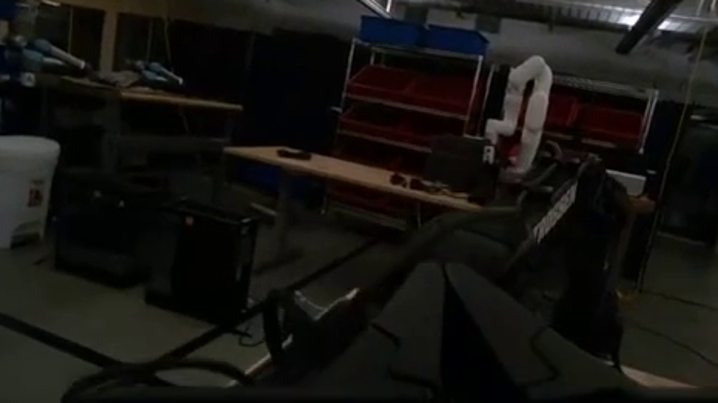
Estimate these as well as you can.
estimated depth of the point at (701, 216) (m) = 4.70
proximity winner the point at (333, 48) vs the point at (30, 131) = point at (30, 131)
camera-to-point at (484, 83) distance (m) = 3.72
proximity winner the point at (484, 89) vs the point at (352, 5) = point at (484, 89)
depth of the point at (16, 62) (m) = 3.42
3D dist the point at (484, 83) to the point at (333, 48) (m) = 1.44
